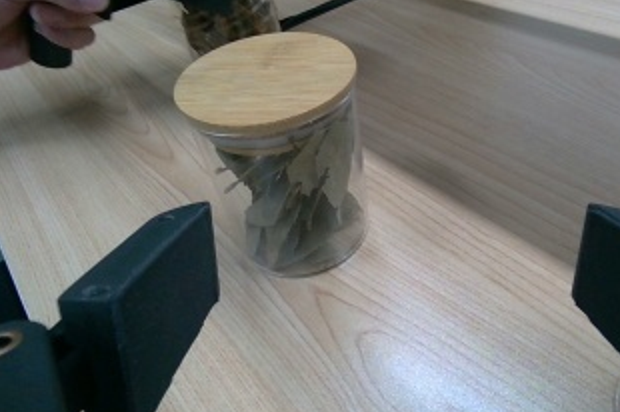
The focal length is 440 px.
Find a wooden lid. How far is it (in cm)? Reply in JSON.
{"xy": [275, 79], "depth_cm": 15.5}
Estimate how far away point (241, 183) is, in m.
0.161
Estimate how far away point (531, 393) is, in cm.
15.1
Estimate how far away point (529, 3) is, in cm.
38.6
